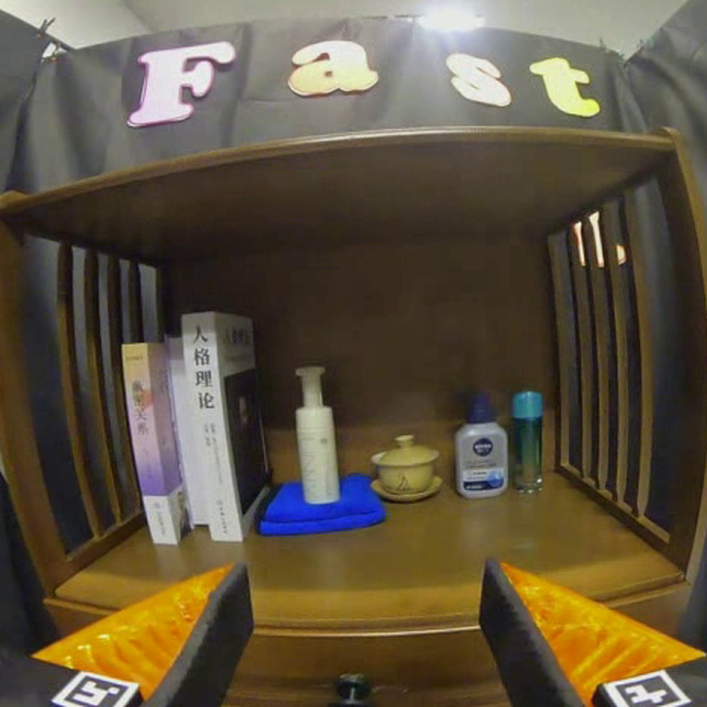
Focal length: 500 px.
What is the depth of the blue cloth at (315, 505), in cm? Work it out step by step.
True size ≈ 12.5 cm
Edge pixels: (264, 512), (376, 499)
Size in pixels = √((376 - 264)² + (512 - 499)²) = 113 px
Distance from the camera = focal length × true size / size in pixels = 500 × 12.5 / 113 = 55.3 cm
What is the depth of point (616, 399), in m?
0.482
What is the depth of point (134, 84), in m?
1.154
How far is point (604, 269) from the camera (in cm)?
46.6
